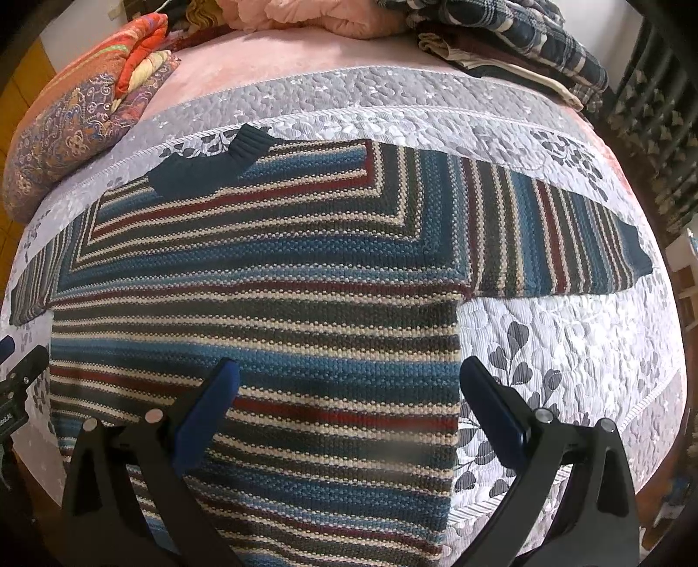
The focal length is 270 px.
How far off is the surface at (466, 218) from whoever took this picture?
=> 23.3 cm.
Can you tell how far the surface at (455, 308) is from the camera?
=> 19.3 cm.
Locate the striped knit sweater with one point. (Use "can't see it" if it's out of view.)
=> (261, 297)
